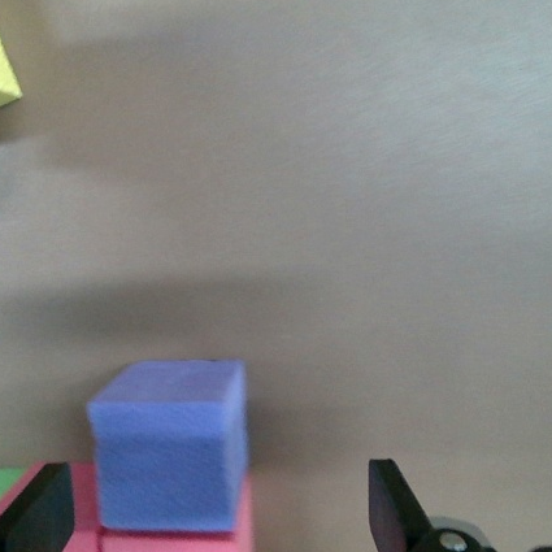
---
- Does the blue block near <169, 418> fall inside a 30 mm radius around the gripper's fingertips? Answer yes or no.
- No.
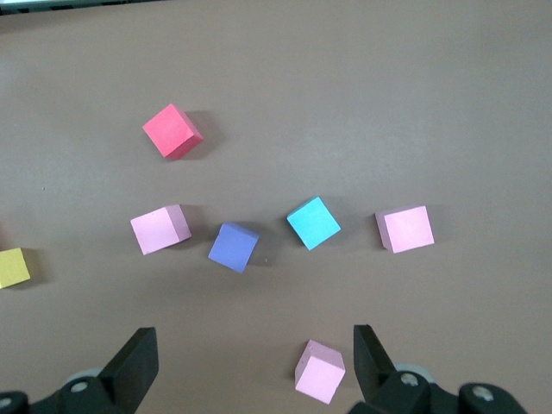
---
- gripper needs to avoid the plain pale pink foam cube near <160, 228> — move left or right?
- Right.
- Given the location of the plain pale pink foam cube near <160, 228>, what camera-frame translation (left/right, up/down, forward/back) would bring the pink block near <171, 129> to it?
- Left: 20 mm / down: 152 mm / forward: 10 mm.
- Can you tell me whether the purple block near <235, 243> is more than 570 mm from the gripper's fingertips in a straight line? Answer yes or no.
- No.
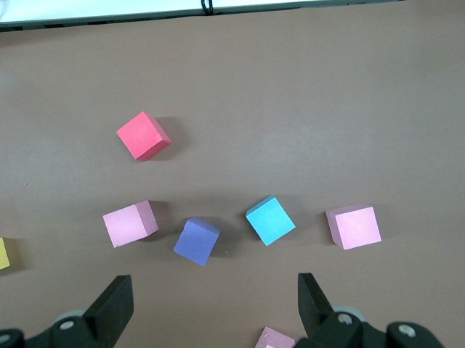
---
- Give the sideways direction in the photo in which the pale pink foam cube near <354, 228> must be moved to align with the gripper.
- Left.
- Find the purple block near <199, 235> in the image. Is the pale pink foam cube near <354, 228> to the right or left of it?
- Right.
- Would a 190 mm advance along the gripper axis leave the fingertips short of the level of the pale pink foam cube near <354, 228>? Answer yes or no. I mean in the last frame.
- Yes.
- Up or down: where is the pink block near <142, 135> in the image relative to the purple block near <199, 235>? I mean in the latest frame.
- Up.
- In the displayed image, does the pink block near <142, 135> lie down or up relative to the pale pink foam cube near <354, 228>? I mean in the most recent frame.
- Up.
